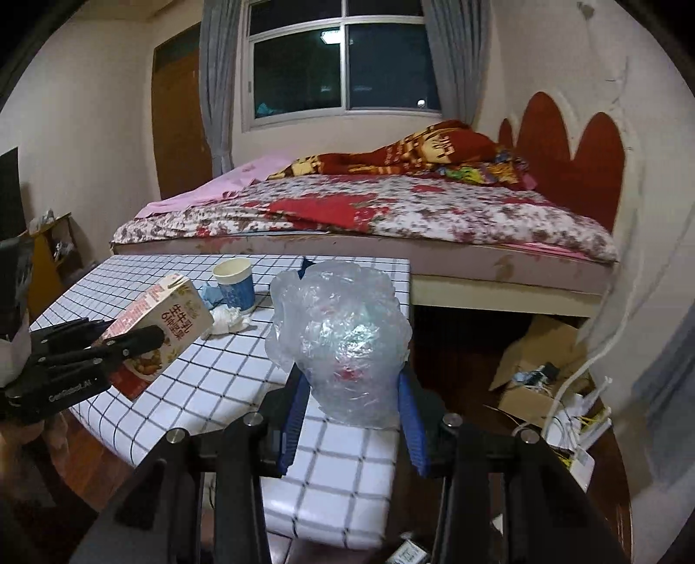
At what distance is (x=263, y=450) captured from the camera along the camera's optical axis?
0.218 feet

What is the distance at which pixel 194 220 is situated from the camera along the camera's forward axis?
0.732 metres

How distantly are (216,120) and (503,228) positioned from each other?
226.0 cm

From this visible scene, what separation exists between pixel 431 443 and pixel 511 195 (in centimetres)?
124.6

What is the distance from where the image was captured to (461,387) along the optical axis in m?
0.801

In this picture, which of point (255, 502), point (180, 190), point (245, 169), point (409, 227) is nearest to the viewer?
point (255, 502)

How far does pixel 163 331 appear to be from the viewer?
16.9 cm

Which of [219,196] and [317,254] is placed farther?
[219,196]

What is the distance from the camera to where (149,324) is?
0.161m

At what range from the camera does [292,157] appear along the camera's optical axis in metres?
1.879

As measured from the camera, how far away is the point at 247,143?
6.185 ft

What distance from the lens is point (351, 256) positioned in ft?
2.219

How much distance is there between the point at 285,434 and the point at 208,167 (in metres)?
2.602

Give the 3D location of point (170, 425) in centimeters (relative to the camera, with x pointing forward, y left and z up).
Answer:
(24.9, 22.3, -15.6)

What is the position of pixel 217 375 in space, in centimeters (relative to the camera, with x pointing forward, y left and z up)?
(32.5, 18.1, -10.4)

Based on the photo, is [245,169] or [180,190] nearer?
[245,169]

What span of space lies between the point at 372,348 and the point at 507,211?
0.711 metres

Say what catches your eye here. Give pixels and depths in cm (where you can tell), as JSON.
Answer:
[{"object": "dark window", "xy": [343, 65]}, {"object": "crumpled clear plastic bag", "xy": [343, 343]}, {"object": "bed", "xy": [391, 213], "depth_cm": 64.7}]
